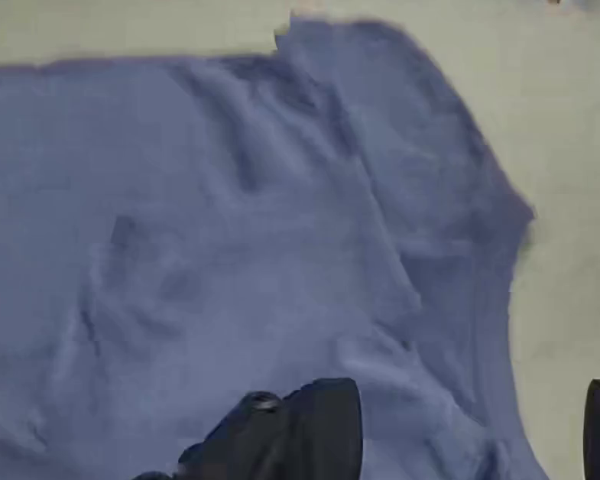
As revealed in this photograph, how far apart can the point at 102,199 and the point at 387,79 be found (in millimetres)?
257

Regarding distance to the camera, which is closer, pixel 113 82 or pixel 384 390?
pixel 384 390

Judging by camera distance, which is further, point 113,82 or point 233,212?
point 113,82

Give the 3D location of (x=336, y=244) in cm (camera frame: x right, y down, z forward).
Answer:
(2.1, 0.2, 25.3)

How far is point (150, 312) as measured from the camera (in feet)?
0.775

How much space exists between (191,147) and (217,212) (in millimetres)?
76

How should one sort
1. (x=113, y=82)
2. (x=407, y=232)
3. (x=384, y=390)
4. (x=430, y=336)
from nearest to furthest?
(x=384, y=390), (x=430, y=336), (x=407, y=232), (x=113, y=82)

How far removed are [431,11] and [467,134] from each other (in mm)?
403

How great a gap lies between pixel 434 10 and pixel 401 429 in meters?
0.633

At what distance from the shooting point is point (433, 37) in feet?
1.643

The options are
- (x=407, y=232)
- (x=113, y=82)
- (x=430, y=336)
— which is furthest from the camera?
(x=113, y=82)

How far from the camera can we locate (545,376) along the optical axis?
182 millimetres

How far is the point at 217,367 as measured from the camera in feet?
0.692

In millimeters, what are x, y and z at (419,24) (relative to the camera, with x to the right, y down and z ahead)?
(150, -302, 541)

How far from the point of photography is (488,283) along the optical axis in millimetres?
220

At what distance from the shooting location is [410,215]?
259 millimetres

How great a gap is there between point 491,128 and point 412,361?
239 mm

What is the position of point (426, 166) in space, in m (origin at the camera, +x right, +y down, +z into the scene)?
(0.088, -0.052, 0.296)

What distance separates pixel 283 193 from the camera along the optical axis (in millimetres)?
286

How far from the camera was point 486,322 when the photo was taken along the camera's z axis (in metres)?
0.206

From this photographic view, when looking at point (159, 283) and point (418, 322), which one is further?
point (159, 283)

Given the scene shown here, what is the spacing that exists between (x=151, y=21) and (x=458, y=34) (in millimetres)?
449

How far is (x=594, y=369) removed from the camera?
178 millimetres
